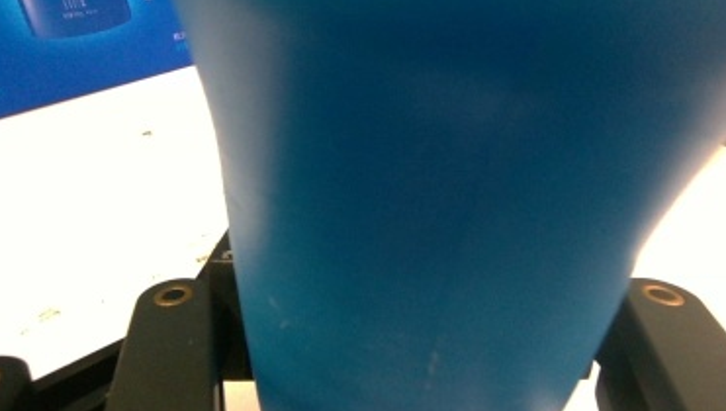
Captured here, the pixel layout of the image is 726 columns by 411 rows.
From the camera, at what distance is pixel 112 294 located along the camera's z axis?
185mm

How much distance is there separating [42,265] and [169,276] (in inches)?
2.45

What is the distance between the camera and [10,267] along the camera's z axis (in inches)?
7.61

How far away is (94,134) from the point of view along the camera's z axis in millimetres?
282

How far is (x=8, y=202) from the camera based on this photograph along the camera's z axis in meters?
0.23

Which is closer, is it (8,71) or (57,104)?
(8,71)

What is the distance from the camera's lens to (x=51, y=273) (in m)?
0.19

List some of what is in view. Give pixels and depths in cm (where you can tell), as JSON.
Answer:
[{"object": "carton", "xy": [55, 20], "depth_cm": 28.5}, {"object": "bottle", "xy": [445, 204]}]

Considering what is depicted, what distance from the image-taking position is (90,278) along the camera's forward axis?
191 millimetres

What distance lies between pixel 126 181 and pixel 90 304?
0.293 feet

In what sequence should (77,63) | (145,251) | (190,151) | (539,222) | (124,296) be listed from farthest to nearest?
(77,63) > (190,151) > (145,251) > (124,296) > (539,222)

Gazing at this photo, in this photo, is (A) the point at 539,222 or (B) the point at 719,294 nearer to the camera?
(A) the point at 539,222

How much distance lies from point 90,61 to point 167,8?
0.238ft

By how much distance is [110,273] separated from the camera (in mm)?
194

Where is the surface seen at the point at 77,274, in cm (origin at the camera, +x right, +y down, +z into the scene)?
(-13.2, 3.2, 19.2)

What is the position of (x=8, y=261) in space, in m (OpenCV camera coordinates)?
(-0.168, 0.027, 0.196)

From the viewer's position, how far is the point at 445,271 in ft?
0.17

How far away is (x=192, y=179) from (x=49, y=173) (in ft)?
0.28
